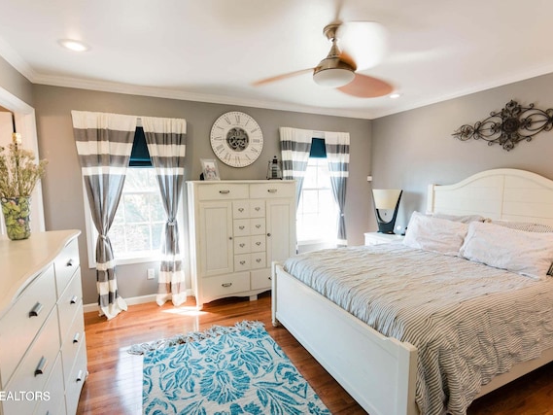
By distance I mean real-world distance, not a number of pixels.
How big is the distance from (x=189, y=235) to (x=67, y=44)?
7.07 ft

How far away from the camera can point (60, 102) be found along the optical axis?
2920 mm

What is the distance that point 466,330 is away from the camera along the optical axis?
1.57 meters

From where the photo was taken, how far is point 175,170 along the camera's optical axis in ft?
11.0

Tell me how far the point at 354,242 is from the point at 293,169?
1638 millimetres

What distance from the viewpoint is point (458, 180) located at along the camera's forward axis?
345 centimetres

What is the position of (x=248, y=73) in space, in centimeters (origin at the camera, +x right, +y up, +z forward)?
(-27, 130, 277)

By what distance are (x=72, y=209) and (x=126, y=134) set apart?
3.26 feet

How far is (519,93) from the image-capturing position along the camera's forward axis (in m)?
2.85

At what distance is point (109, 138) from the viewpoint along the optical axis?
3.07 metres

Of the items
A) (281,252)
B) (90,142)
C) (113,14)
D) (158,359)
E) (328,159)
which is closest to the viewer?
(113,14)

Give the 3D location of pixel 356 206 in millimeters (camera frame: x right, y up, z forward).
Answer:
(1280, 16, 4617)

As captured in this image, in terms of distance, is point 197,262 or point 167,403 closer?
point 167,403

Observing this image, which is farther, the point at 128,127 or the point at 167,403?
the point at 128,127

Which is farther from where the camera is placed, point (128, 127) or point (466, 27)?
point (128, 127)

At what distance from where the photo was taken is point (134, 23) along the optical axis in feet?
6.18

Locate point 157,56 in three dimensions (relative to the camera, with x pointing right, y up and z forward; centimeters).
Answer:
(-99, 126, 239)

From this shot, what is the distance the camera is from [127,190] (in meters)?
3.35

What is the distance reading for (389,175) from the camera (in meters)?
4.37

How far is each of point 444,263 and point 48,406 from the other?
2.79m

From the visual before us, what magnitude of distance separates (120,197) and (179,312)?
1.44 metres

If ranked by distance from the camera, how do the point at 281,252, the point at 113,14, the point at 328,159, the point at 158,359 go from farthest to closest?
the point at 328,159 → the point at 281,252 → the point at 158,359 → the point at 113,14

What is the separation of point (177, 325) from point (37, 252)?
1.82 metres
